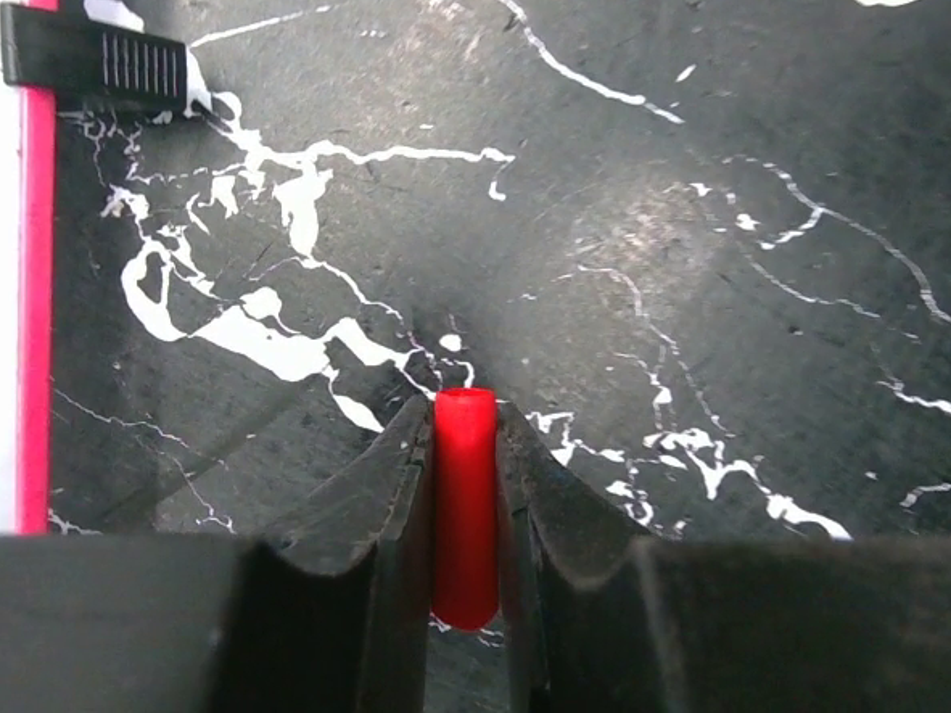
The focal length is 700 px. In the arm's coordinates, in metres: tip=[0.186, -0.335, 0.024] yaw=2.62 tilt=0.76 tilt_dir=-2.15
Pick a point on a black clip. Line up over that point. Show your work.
Black clip: pixel (102, 61)
Going straight down, the gripper lands at: (463, 416)
Error right in the picture ≈ -0.064 m
Error up in the picture ≈ 0.068 m
Picture right, in the arm's axes = (cos(yaw), sin(yaw)) = (cos(2.62), sin(2.62)) = (-0.867, 0.498)
Picture up, in the arm's axes = (-sin(yaw), cos(yaw)) = (-0.498, -0.867)
Move = error right × picture right + error up × picture up = -0.064 × (-0.867, 0.498) + 0.068 × (-0.498, -0.867) = (0.022, -0.091) m
Goal = tip + move = (0.186, -0.335) + (0.022, -0.091) = (0.208, -0.426) m
Length of the move = √(0.022² + (-0.091)²) = 0.094 m
Lined up before moving (within 0.02 m)? 0.094 ≥ 0.02, so no
